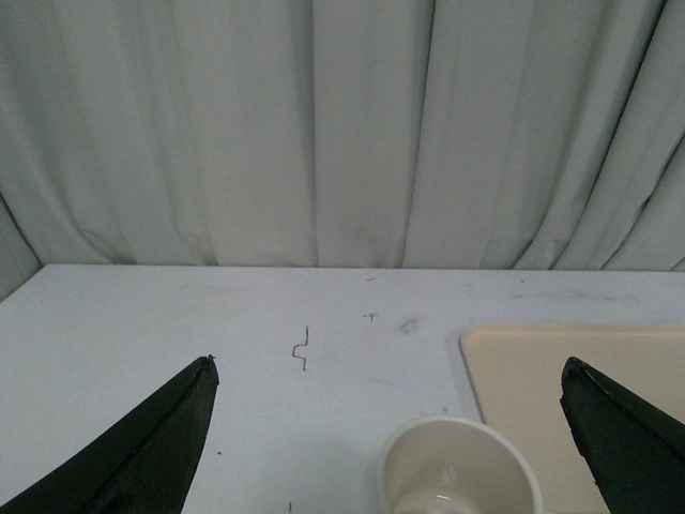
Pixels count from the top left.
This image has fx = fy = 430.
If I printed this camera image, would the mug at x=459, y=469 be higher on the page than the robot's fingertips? No.
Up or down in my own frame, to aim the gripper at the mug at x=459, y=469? Down.
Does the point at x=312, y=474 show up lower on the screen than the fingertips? Yes.
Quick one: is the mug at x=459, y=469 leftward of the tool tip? No.
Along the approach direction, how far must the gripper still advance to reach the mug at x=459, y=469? 0.114 m.
